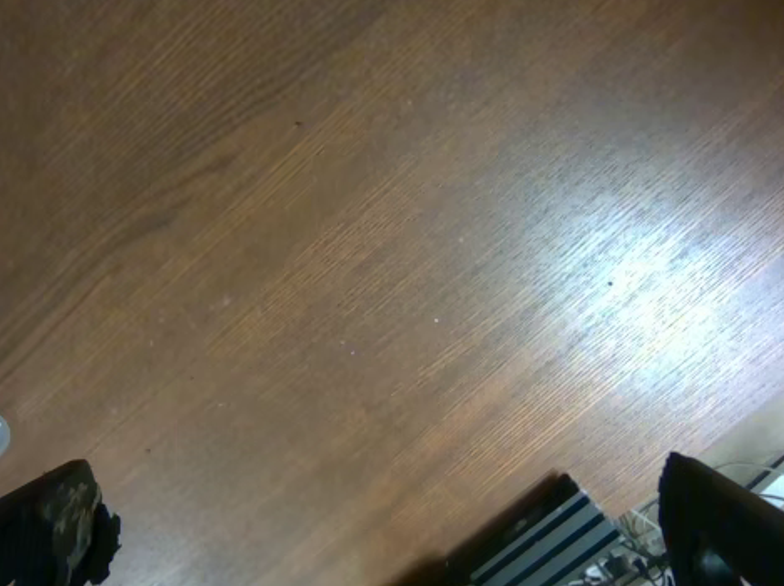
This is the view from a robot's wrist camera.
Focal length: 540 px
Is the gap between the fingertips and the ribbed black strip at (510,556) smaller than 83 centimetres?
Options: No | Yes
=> Yes
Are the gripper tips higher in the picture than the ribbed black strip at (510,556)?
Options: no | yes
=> yes
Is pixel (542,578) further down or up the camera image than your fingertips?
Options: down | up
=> down
